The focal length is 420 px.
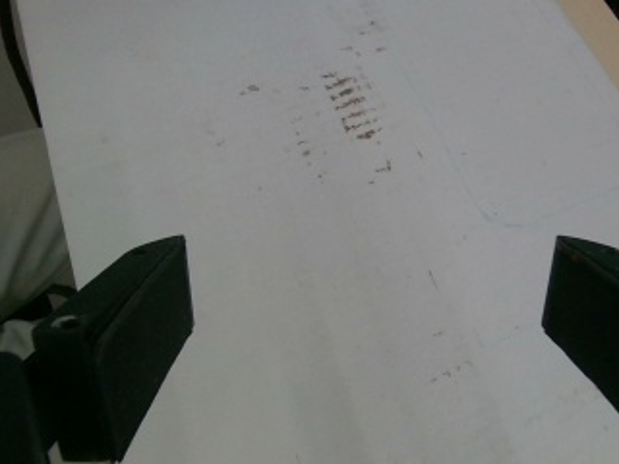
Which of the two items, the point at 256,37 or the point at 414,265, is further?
the point at 256,37

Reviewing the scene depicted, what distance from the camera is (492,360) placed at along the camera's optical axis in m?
0.30

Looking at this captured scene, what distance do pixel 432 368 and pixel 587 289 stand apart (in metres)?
0.23

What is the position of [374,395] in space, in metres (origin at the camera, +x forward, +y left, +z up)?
(0.282, -0.044, -0.110)

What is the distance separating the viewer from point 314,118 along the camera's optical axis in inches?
13.89

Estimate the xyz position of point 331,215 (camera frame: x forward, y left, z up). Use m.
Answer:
(0.324, -0.018, 0.013)

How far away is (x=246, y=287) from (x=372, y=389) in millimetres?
112

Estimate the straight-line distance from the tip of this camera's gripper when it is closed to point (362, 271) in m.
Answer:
0.20

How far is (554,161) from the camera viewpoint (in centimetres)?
36.1

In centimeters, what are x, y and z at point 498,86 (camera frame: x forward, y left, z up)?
(38.4, -17.7, 13.7)

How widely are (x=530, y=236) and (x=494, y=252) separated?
37 millimetres

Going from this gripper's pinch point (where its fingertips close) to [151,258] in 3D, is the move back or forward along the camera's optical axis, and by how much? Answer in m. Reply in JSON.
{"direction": "back", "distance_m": 0.026}

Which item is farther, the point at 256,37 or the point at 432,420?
the point at 256,37

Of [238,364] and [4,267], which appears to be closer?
[238,364]

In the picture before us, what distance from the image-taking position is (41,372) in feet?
0.21

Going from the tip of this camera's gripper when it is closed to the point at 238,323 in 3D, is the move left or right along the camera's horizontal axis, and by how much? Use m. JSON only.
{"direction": "left", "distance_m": 0.062}

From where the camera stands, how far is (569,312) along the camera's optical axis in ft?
0.28

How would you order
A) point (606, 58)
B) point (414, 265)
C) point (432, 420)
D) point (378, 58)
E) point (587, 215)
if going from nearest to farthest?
point (432, 420) → point (414, 265) → point (587, 215) → point (378, 58) → point (606, 58)

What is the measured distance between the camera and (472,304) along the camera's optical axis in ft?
1.01

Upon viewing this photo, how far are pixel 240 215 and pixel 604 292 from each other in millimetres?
265

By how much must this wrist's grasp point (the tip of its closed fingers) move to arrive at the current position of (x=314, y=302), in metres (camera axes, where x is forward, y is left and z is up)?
(0.188, 0.010, -0.044)

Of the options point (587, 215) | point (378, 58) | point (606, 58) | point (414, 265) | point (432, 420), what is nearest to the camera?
point (432, 420)

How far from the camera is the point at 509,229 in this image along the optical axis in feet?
1.09

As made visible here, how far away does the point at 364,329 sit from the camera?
0.30 m

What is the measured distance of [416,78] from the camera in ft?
1.24

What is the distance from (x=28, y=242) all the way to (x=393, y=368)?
39.7 cm

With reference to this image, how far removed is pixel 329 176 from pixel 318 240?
5.5 cm
